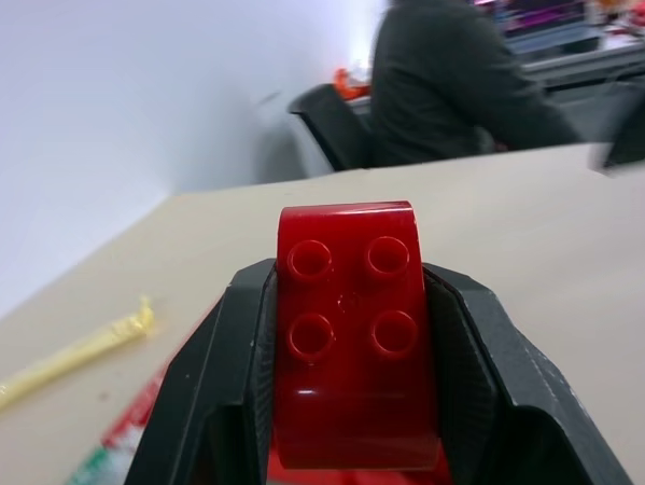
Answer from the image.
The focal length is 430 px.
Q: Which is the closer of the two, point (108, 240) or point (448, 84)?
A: point (108, 240)
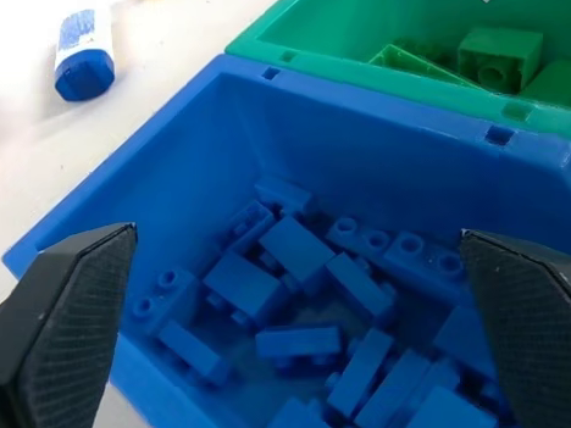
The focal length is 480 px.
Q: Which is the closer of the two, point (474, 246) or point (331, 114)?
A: point (474, 246)
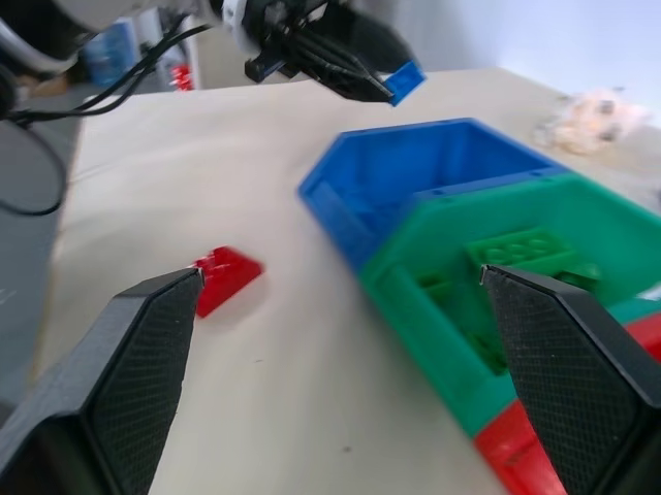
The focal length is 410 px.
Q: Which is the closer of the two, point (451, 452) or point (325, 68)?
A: point (451, 452)
